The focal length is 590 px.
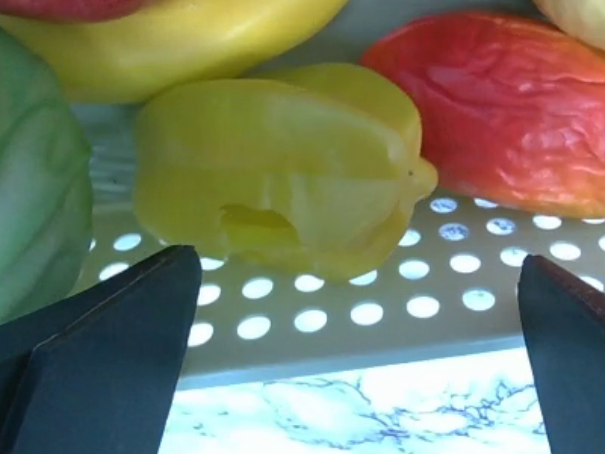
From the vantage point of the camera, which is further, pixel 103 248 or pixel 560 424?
pixel 103 248

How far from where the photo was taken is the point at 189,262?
149mm

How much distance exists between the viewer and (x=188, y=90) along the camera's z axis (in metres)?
0.152

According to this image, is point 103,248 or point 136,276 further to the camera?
point 103,248

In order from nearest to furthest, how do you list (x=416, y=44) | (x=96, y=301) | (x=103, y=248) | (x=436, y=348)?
(x=96, y=301) < (x=436, y=348) < (x=416, y=44) < (x=103, y=248)

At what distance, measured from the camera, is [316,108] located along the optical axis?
0.140 metres

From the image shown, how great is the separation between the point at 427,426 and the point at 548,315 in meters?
0.181

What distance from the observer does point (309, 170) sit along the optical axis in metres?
0.145

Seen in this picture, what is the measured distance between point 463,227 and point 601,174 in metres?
0.042

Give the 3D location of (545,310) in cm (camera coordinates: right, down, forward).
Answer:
(5.1, 1.8, 12.1)

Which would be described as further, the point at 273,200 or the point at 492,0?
the point at 492,0

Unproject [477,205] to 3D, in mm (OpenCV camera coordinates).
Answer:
(55, -7, 181)

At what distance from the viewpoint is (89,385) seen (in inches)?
4.02

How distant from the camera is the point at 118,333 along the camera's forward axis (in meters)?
0.112

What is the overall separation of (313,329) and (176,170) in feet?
0.178

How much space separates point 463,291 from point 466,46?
68mm

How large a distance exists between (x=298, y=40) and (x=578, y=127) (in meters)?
0.079

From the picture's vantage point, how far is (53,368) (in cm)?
9.1

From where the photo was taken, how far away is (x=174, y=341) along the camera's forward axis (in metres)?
0.140

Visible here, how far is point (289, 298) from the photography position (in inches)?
6.36

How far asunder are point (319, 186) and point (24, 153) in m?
0.063

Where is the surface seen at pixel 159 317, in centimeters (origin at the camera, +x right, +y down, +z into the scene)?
(-3.0, 1.9, 13.0)

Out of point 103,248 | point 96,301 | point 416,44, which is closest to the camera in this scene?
point 96,301
